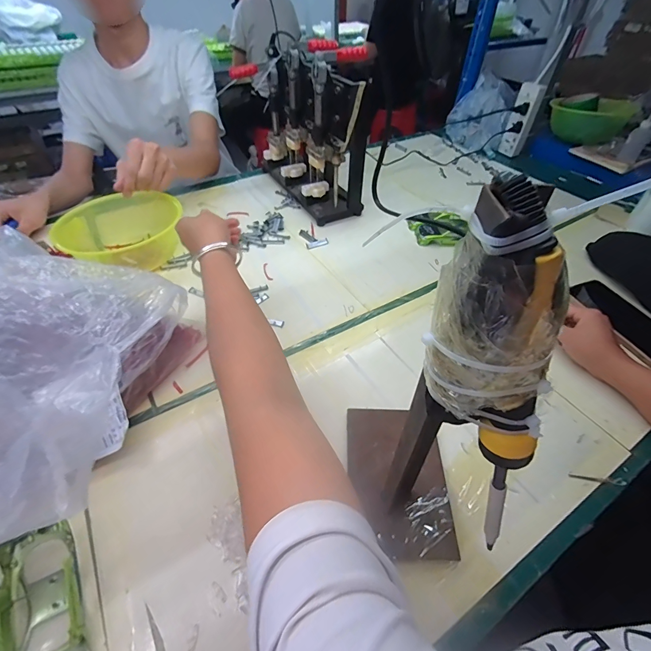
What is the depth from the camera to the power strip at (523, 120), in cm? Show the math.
Edge pixels: (535, 82), (506, 156)
Actual size parallel to the image plane ≈ 20.5 cm
Size in the image = √((535 − 506)² + (156 − 82)²) = 79 px
Focal length ≈ 350 px
Distance = focal length × actual size ÷ size in the image = 350 × 20.5 ÷ 79 = 90.8 cm
